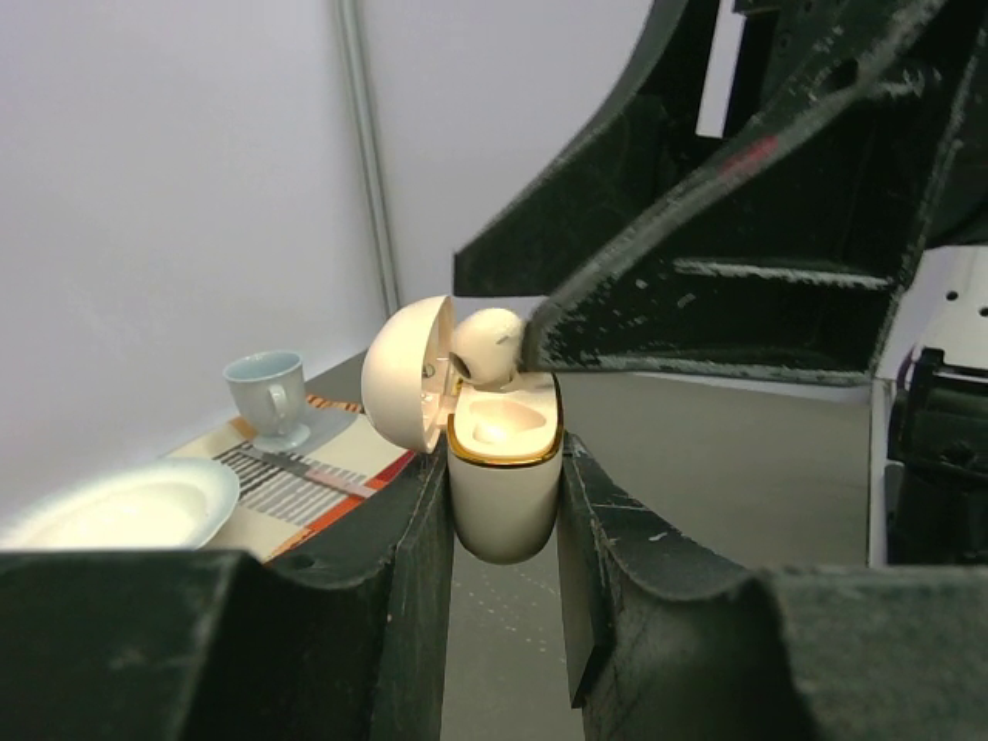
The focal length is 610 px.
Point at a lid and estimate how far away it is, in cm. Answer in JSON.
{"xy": [406, 378], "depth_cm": 11.2}
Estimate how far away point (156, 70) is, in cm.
66.7
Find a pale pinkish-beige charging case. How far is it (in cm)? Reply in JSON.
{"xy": [502, 433], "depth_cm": 11.8}
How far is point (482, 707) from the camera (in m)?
0.367
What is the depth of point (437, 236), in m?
0.953
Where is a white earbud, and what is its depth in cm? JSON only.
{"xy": [485, 348], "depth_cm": 13.1}
